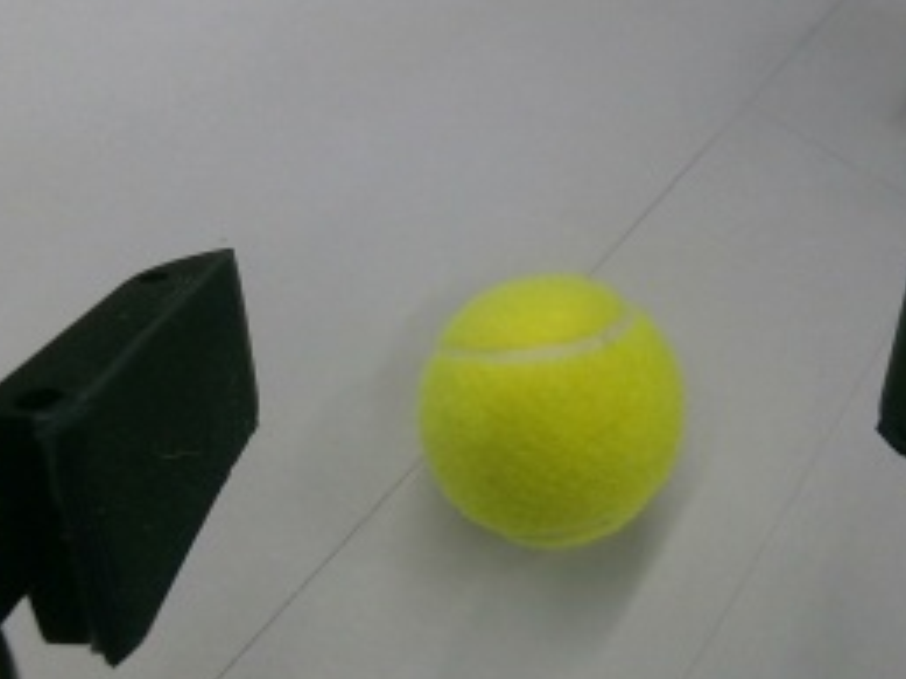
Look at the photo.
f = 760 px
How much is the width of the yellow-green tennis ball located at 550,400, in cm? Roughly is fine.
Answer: 6 centimetres
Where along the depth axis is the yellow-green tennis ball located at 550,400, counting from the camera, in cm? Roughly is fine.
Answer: 16 centimetres
